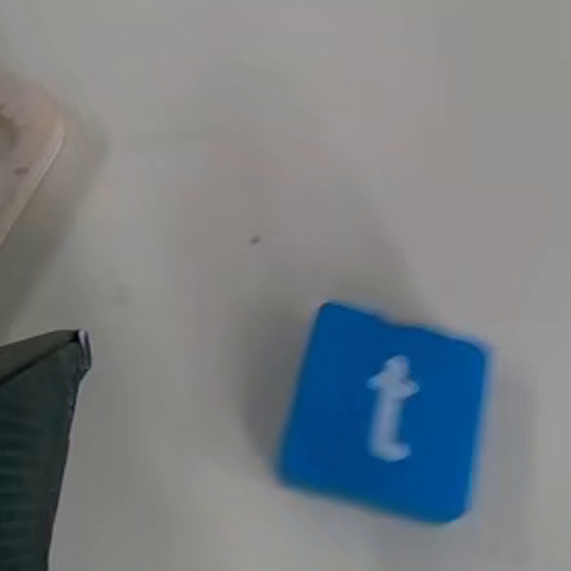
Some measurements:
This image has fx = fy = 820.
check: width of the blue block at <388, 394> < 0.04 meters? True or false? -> True
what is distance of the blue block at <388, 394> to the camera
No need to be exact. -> 13 centimeters
